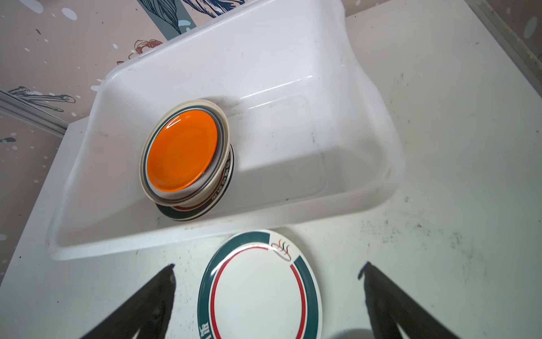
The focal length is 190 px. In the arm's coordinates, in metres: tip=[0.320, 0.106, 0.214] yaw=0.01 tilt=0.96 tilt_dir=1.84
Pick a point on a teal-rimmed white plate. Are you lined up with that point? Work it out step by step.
Teal-rimmed white plate: at (258, 298)
Going straight down, the gripper lands at: (318, 266)
Error right in the picture ≈ -0.088 m
Error up in the picture ≈ -0.037 m
Picture right, in the arm's axes = (cos(yaw), sin(yaw)) = (cos(0.01), sin(0.01)) = (1.000, 0.010)
Picture up, in the arm's axes = (-sin(yaw), cos(yaw)) = (-0.010, 1.000)
Move = error right × picture right + error up × picture up = -0.088 × (1.000, 0.010) + (-0.037) × (-0.010, 1.000) = (-0.088, -0.038) m
Target = tip + move = (0.320, 0.106) + (-0.088, -0.038) = (0.232, 0.068) m
Length of the move = √((-0.088)² + (-0.038)²) = 0.096 m
Lined up (within 0.02 m)? 0.096 ≥ 0.02, so no
